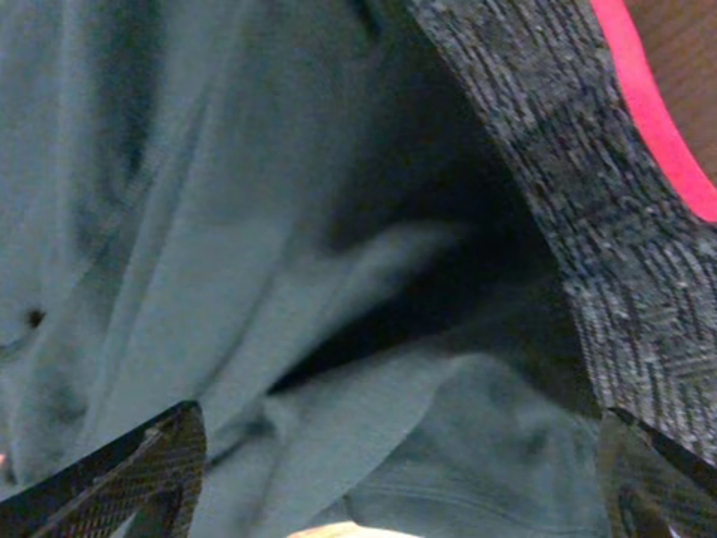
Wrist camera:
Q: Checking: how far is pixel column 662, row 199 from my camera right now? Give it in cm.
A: 11.1
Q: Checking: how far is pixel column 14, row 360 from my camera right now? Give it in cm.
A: 25.7
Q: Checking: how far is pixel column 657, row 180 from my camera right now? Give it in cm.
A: 11.3
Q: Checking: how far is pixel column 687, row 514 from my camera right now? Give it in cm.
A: 6.8
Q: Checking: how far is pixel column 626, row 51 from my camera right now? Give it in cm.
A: 11.5
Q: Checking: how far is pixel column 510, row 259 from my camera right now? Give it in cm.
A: 15.2
